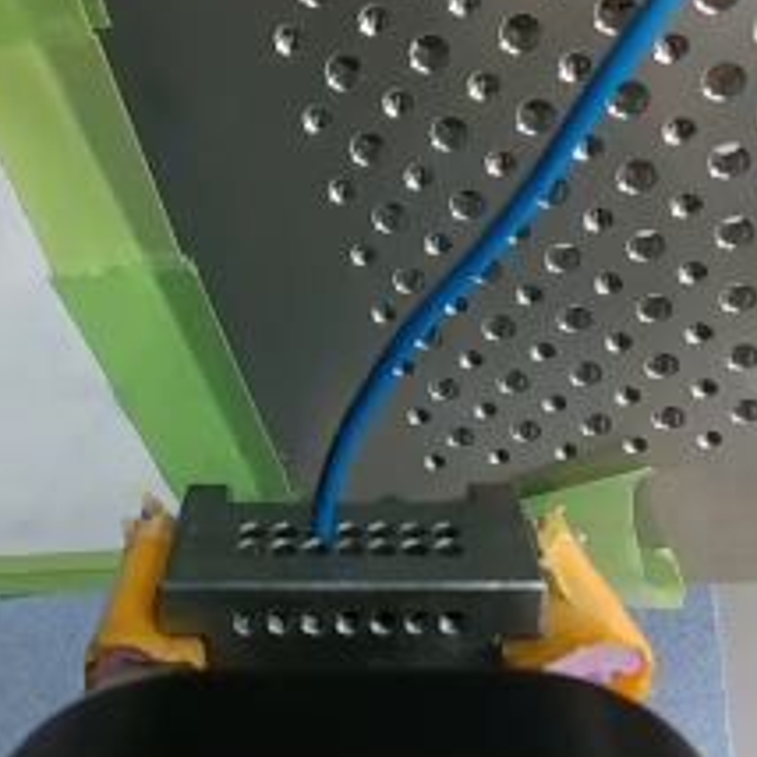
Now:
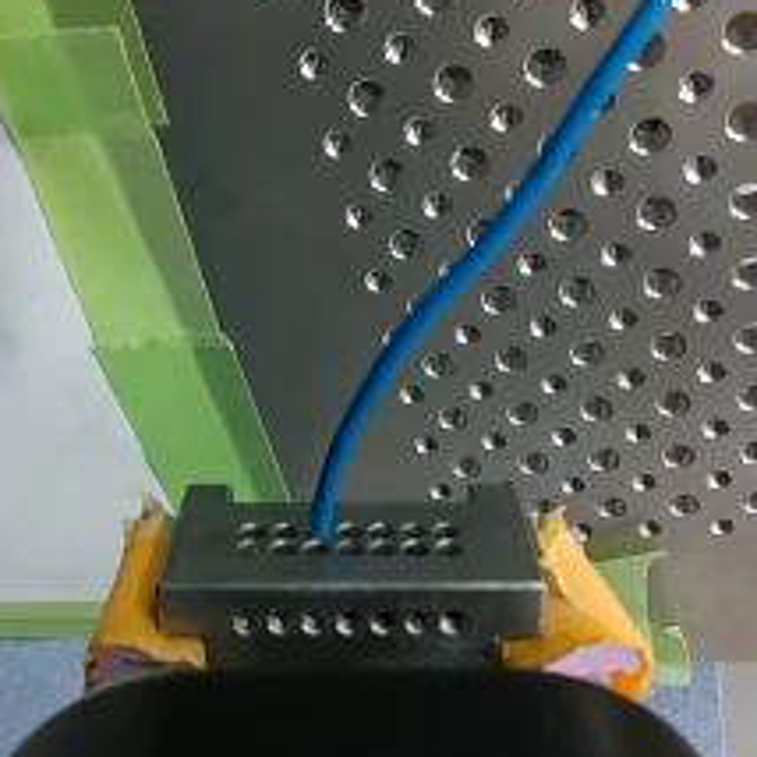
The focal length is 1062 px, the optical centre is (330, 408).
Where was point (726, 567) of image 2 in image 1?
[716, 482]
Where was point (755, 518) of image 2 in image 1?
[743, 428]
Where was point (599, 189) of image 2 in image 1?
[564, 75]
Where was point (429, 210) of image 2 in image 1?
[389, 108]
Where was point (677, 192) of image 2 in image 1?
[646, 73]
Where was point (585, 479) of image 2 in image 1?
[566, 395]
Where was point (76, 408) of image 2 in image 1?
[39, 346]
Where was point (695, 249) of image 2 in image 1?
[668, 136]
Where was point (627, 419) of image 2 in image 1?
[607, 327]
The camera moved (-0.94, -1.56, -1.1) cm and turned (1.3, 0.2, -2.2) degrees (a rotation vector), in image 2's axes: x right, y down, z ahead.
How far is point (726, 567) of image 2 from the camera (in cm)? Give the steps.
Same point in image 1: (716, 482)
Lens distortion: small
Without the rotation = (716, 482) rotated by (-1.3, -0.2, 2.2) degrees = (709, 521)
Parallax in y = 521 - 567 = -46 px
Pixels from centre = 521 - 408 = 113 px
Depth = (focal length × move down - pixels from centre × move ahead) / parallax = (1062 × (-1.56) - 113 × (-1.1)) / (-46) = (-1656.72 - (-124.3)) / (-46) = -1532.42 / (-46) = 33.3 cm
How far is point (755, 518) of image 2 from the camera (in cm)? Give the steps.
Same point in image 1: (743, 428)
Lens distortion: small
Without the rotation = (743, 428) rotated by (-1.3, -0.2, 2.2) degrees = (738, 468)
Parallax in y = 468 - 518 = -50 px
Pixels from centre = 468 - 408 = 60 px
Depth = (focal length × move down - pixels from centre × move ahead) / parallax = (1062 × (-1.56) - 60 × (-1.1)) / (-50) = (-1656.72 - (-66)) / (-50) = -1590.72 / (-50) = 31.8 cm
